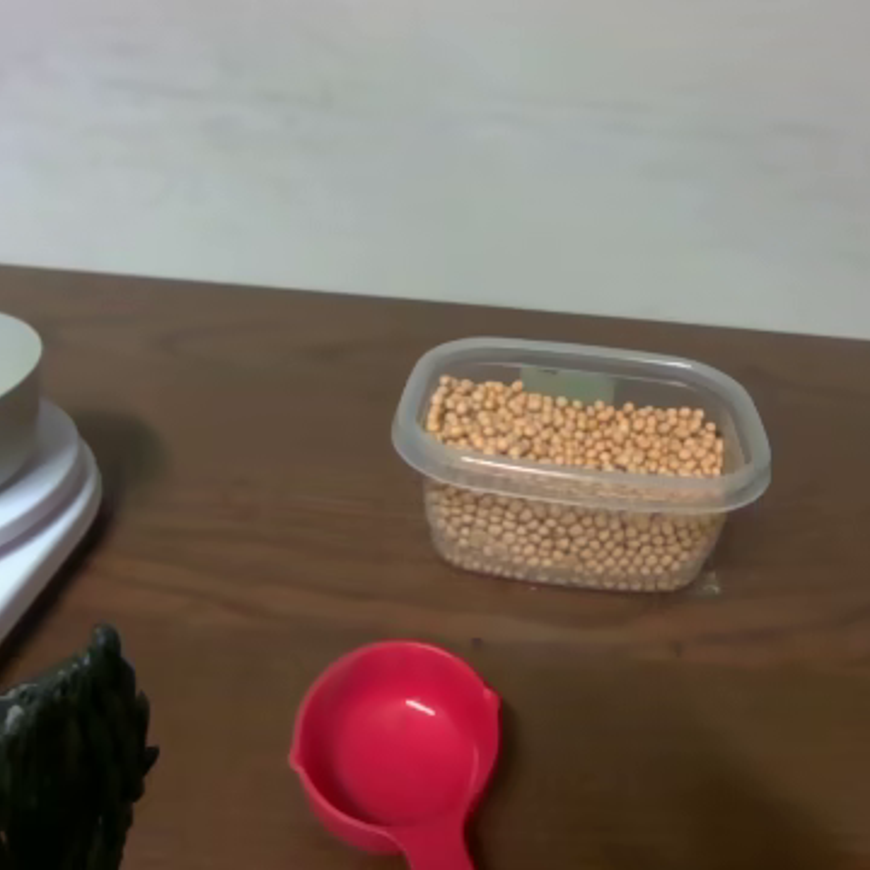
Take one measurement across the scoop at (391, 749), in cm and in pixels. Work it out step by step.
Real size ≈ 6.3 cm
Endpoints: (297, 727), (490, 772)
Size in the image = √((490 - 297)² + (772 - 727)²) = 198 px
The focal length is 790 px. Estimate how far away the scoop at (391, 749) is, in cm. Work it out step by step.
Distance = focal length · real size / size in the image = 790 · 6.3 / 198 = 25.1 cm
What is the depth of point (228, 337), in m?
0.538
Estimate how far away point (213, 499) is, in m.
0.386
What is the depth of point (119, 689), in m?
0.093
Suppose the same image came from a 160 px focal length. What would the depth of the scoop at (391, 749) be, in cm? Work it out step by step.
Distance = focal length · real size / size in the image = 160 · 6.3 / 198 = 5.1 cm
